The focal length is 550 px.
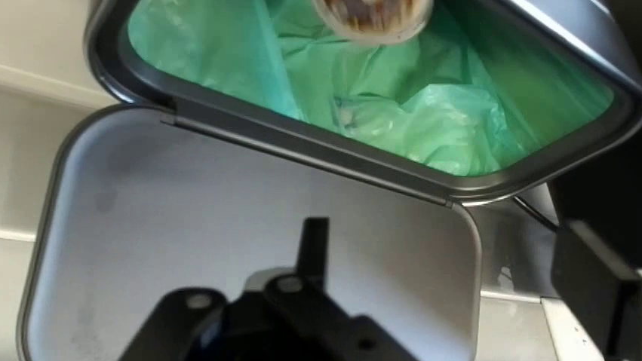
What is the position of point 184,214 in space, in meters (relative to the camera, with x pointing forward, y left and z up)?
(0.220, 0.054, -0.013)

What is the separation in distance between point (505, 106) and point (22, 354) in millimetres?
272

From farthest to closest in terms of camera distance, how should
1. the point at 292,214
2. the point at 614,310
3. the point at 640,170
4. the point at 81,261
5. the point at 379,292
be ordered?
1. the point at 640,170
2. the point at 379,292
3. the point at 292,214
4. the point at 81,261
5. the point at 614,310

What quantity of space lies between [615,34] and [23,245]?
32.9cm

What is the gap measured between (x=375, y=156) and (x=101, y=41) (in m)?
0.145

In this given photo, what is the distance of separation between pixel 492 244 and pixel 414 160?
0.295 meters

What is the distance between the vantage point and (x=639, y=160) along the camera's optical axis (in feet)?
1.213

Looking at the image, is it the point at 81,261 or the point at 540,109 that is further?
the point at 540,109

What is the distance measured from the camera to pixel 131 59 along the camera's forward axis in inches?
8.08

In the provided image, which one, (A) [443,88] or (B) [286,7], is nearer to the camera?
(B) [286,7]

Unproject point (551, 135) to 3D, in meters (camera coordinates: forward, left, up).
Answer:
(0.300, -0.127, 0.025)

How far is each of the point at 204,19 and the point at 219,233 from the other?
0.090 metres

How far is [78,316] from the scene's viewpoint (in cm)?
19.3

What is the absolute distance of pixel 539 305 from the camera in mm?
571

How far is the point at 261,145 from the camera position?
0.800 ft

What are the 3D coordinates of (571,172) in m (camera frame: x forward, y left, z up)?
(0.409, -0.187, 0.006)

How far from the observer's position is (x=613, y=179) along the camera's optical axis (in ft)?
1.254

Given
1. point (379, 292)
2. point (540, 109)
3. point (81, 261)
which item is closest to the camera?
point (81, 261)

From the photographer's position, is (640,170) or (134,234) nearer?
(134,234)

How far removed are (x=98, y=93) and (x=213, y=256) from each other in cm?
21.1

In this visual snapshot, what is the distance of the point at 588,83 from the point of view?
0.911 feet

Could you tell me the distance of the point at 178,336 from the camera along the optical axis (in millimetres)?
102

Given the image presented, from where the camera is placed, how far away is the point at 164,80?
8.64 inches
